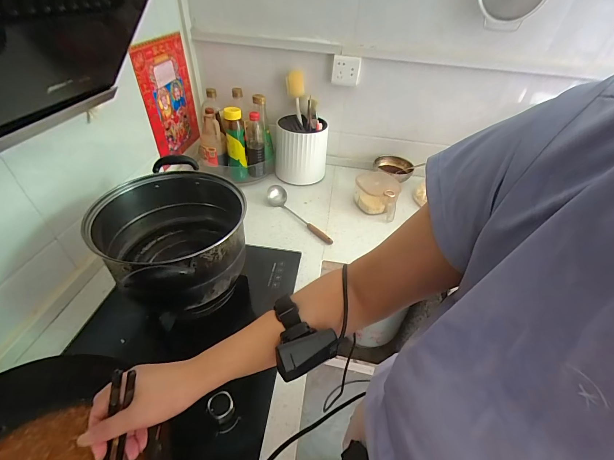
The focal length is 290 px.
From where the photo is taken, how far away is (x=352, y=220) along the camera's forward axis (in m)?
0.962

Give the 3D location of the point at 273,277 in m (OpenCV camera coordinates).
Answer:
(-0.088, 0.123, 0.760)

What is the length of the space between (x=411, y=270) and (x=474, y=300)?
0.102 m

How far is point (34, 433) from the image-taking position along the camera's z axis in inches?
15.99

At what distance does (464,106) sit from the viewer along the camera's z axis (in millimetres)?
1020

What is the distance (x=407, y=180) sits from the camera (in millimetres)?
1146

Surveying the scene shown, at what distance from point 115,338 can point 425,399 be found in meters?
0.637

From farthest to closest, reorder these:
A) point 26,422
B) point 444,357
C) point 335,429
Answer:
point 335,429 > point 26,422 > point 444,357

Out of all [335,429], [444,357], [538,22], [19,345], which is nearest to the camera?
[444,357]

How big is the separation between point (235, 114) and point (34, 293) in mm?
659

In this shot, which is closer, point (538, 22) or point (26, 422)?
point (26, 422)

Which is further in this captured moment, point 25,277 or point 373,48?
point 373,48

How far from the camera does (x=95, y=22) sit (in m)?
0.694

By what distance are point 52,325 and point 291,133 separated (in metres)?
0.783

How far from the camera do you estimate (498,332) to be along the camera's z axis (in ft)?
0.686

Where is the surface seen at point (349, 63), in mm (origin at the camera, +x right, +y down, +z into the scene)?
(130, -515, 900)

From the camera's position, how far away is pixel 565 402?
0.554 ft

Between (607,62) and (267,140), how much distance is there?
1.168m

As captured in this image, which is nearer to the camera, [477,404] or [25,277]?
[477,404]

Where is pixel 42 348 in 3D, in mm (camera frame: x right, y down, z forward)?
(-535, 240, 588)

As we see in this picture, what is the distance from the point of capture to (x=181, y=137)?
1005 millimetres

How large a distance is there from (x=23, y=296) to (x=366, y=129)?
106.7 centimetres

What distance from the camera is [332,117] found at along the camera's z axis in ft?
3.412
